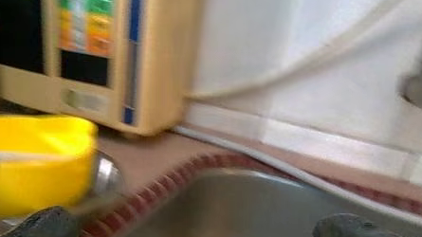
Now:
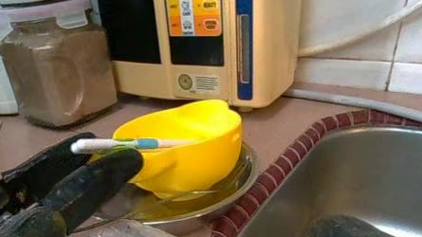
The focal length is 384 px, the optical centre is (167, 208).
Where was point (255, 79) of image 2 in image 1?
[141, 107]
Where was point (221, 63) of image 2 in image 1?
[109, 86]
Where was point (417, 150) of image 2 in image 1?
[279, 196]
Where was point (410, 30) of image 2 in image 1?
[278, 93]
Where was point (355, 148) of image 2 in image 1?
[227, 188]
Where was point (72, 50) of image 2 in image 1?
out of view
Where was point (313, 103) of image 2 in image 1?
[195, 142]
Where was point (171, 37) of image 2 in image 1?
[59, 49]
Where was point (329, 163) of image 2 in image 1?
[203, 199]
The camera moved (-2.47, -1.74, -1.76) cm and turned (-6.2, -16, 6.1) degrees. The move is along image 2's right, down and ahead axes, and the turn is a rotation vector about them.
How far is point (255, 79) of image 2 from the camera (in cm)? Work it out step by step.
Match in image 1: (141, 107)
Lens distortion: small
With the camera's turn undone = (141, 107) rotated by (6.2, 16, -6.1) degrees = (237, 56)
Parallax in y = 56 - 79 = -23 px
Pixels from centre = 56 - 208 = -152 px
Depth = (focal length · move down - pixels from centre · move ahead) / parallax = (384 · (-1.74) - (-152) · (-1.76)) / (-23) = (-668.16 - 267.52) / (-23) = -935.68 / (-23) = 40.7 cm
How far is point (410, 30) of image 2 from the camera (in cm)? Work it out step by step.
Match in image 1: (278, 93)
Lens distortion: small
With the camera's turn undone = (278, 93) rotated by (6.2, 16, -6.1) degrees = (398, 7)
Parallax in y = 7 - 30 = -23 px
Pixels from centre = 7 - 208 = -201 px
Depth = (focal length · move down - pixels from centre · move ahead) / parallax = (384 · (-1.74) - (-201) · (-1.76)) / (-23) = (-668.16 - 353.76) / (-23) = -1021.92 / (-23) = 44.4 cm
